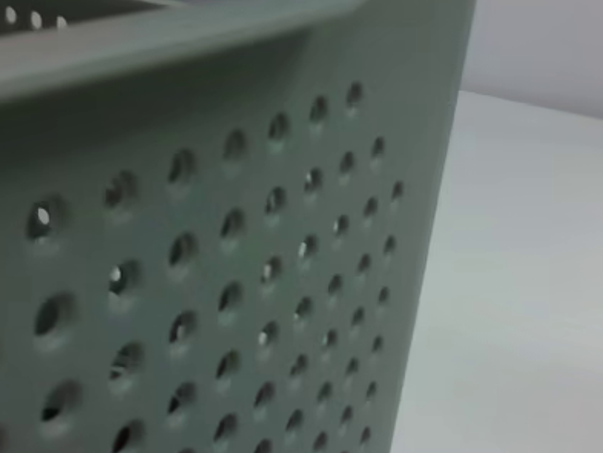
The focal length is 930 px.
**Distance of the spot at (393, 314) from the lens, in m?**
0.175 m or so.

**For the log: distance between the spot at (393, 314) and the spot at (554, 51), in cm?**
54.9 cm

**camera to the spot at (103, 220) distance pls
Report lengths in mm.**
Around 93 mm.

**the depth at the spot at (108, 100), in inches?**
I'd estimate 3.4 in.

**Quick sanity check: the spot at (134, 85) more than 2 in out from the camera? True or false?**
true

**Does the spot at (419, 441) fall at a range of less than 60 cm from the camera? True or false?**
true

